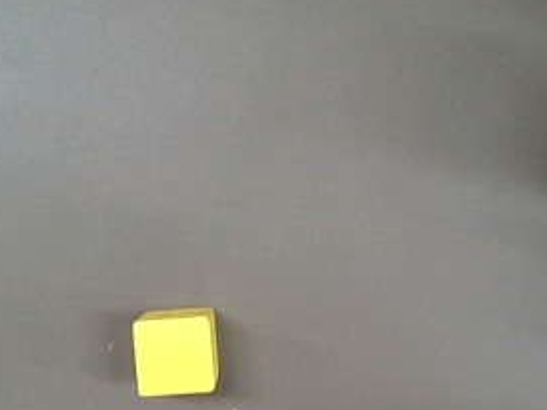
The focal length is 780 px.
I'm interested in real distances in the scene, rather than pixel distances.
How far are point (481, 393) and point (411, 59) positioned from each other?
0.237m

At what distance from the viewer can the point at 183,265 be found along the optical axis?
0.538 m

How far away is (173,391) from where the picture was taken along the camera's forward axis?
0.486 m

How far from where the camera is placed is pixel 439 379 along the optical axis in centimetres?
53.9

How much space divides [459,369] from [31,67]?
364 millimetres

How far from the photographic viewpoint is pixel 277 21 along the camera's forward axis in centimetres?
53.9

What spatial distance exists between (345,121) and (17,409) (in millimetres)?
308

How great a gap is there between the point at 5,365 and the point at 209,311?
0.153 metres

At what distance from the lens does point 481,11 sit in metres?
0.540

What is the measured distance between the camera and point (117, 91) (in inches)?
21.19

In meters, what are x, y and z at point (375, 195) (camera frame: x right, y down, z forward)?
(0.070, -0.006, 0.539)

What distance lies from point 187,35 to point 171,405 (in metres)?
0.258

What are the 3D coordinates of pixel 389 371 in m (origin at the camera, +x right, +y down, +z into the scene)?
(0.081, 0.117, 0.539)

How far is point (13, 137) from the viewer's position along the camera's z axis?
53.8 cm

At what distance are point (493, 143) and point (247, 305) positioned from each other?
0.203m

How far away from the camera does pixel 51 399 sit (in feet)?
1.761

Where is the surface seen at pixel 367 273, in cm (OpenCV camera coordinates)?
(6.5, 4.8, 53.9)

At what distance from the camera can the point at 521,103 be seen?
54.0 cm
